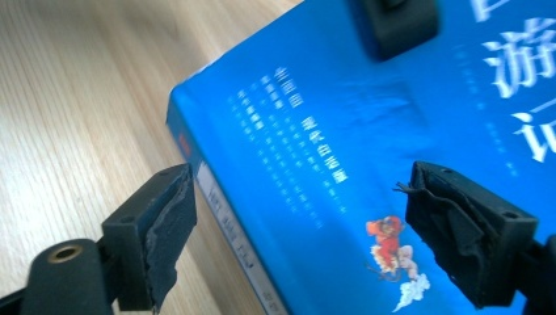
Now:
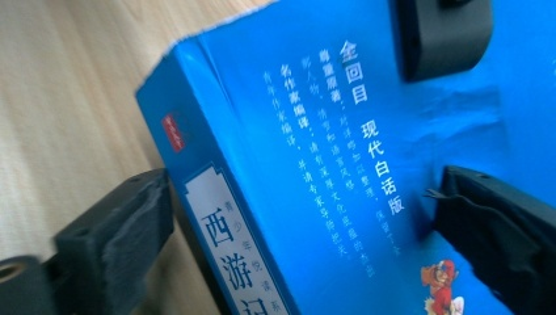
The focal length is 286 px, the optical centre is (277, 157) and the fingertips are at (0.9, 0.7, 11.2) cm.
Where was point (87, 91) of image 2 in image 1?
[140, 110]
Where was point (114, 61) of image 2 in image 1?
[159, 80]
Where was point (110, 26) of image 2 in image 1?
[154, 52]
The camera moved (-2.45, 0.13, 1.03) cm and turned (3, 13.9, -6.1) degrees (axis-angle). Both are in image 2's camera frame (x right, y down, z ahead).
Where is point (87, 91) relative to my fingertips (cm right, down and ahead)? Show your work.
In image 1: (140, 110)
Lens distortion: small
Without the rotation = (140, 110) rotated by (-3, -13.9, 6.1) degrees = (50, 98)
Disparity in x = 50 − 87 = -37 px
Pixels from centre = 50 − 277 = -227 px
Depth = (focal length × move right − pixels from centre × move ahead) / disparity = (286 × (-2.45) − (-227) × 1.03) / (-37) = (-700.7 − (-233.81)) / (-37) = -466.89 / (-37) = 12.6 cm
Right of the camera = (x − centre x) × depth / focal length = (87 − 277) × 12.6 / 286 = -8.4 cm
Down from the camera = (y − centre y) × depth / focal length = (91 − 157) × 12.6 / 286 = -2.9 cm
From the fingertips = (right, down, depth) − fingertips = (-8.4, -2.9, 12.6) − (0.9, 0.7, 11.2) = (-9.3, -3.6, 1.4) cm
Is that point where the fingertips would close? no
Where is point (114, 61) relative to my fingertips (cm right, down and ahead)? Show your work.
In image 1: (159, 80)
Lens distortion: small
Without the rotation = (159, 80) rotated by (-3, -13.9, 6.1) degrees = (79, 69)
Disparity in x = 79 − 114 = -35 px
Pixels from centre = 79 − 277 = -198 px
Depth = (focal length × move right − pixels from centre × move ahead) / disparity = (286 × (-2.45) − (-198) × 1.03) / (-35) = (-700.7 − (-203.94)) / (-35) = -496.76 / (-35) = 14.2 cm
Right of the camera = (x − centre x) × depth / focal length = (114 − 277) × 14.2 / 286 = -8.1 cm
Down from the camera = (y − centre y) × depth / focal length = (61 − 157) × 14.2 / 286 = -4.8 cm
From the fingertips = (right, down, depth) − fingertips = (-8.1, -4.8, 14.2) − (0.9, 0.7, 11.2) = (-9.0, -5.5, 3.0) cm
Is that point where the fingertips would close? no
